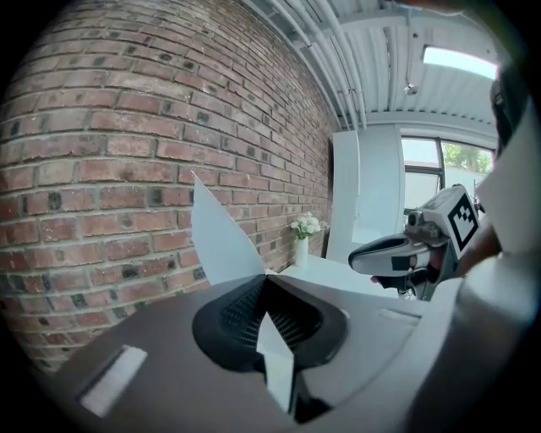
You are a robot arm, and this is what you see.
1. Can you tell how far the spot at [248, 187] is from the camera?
Roughly 470 millimetres.
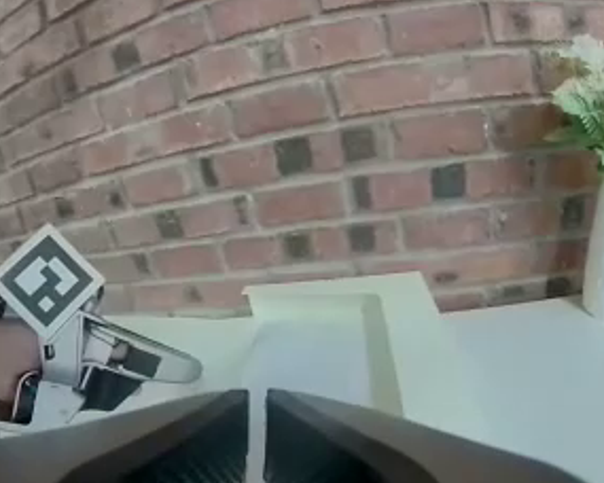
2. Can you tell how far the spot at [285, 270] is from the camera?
Roughly 437 millimetres.
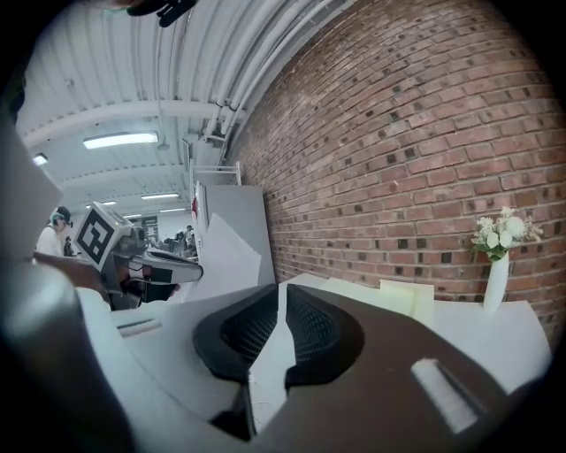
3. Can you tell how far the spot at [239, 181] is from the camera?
Roughly 1613 millimetres.
